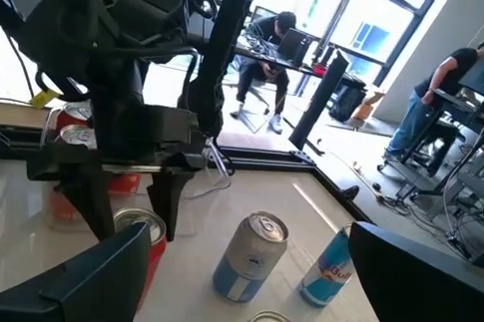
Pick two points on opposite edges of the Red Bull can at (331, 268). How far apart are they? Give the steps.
Physical size: about 4.9 cm
Edge pixels: (318, 259), (347, 281)
Size in pixels = sqrt((347 - 318)^2 + (281 - 259)^2) = 36 px
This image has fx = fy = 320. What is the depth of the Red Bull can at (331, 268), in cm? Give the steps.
Distance from the camera = focal length * physical size / size in pixels = 320 * 4.9 / 36 = 43.6 cm
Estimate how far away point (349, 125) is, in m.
4.940
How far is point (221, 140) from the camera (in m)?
0.841
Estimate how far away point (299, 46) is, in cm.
284.7
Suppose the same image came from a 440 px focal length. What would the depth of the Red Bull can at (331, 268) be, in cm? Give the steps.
Distance from the camera = focal length * physical size / size in pixels = 440 * 4.9 / 36 = 59.9 cm
